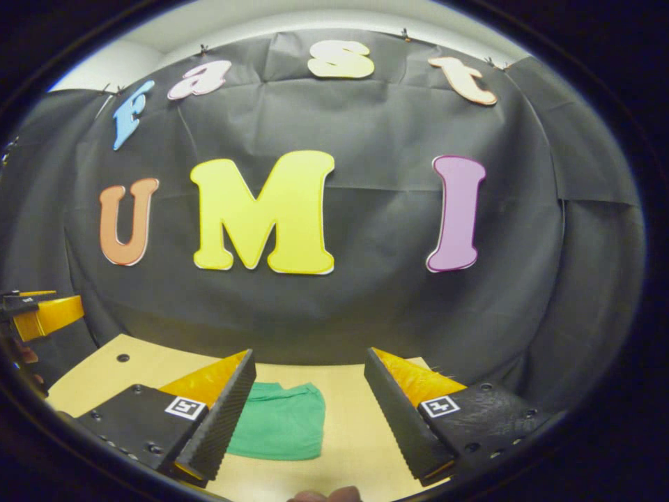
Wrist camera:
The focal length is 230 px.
The range from the camera to point x=258, y=278 is 0.50 meters.
The estimated depth of point x=266, y=364 from the camera is 0.59 meters.
Looking through the camera, point x=189, y=361 is about 0.51 meters away.
The range from the camera to point x=292, y=153 is 0.48 meters.
Point x=129, y=297 is at a depth of 0.46 meters.
The z-distance from the camera to point x=277, y=137 is 0.48 meters.
